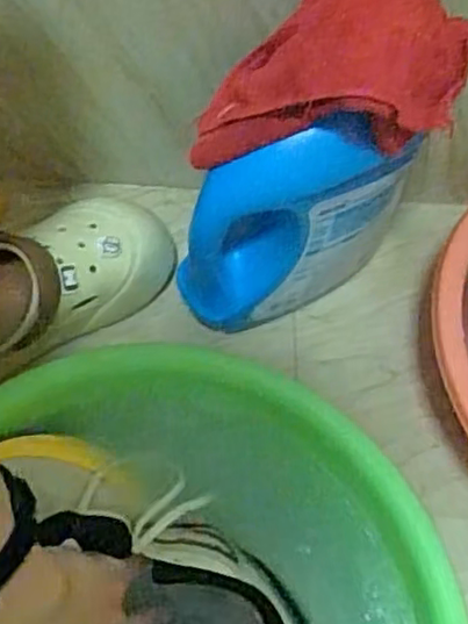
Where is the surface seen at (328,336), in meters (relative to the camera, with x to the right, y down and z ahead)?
(0.082, 0.021, 0.673)

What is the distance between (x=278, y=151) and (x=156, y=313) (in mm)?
265

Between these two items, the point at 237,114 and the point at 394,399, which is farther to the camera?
the point at 394,399

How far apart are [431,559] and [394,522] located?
2.9cm

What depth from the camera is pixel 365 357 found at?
670mm

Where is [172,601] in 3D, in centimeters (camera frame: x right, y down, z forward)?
(-4.2, 19.0, 51.7)

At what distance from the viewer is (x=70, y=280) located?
58.6cm

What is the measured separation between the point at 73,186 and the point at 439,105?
383mm

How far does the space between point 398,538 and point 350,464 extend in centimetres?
5.2

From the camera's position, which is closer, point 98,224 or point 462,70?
point 462,70

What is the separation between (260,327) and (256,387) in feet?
0.527

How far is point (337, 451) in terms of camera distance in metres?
0.509

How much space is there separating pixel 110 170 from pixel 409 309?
0.305 metres

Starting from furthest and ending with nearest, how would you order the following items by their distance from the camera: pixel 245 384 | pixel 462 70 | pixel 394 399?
pixel 394 399 → pixel 245 384 → pixel 462 70

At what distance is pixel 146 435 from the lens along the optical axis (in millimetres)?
519

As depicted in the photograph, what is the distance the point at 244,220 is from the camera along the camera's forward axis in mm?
533

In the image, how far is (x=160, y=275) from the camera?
64.4cm

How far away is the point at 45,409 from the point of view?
513mm

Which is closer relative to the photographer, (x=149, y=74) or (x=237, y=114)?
(x=237, y=114)

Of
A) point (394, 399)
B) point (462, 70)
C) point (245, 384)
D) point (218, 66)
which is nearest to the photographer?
point (462, 70)

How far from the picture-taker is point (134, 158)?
2.236 feet

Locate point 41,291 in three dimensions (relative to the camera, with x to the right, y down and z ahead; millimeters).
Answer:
(-155, -17, 592)

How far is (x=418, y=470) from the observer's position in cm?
63.2
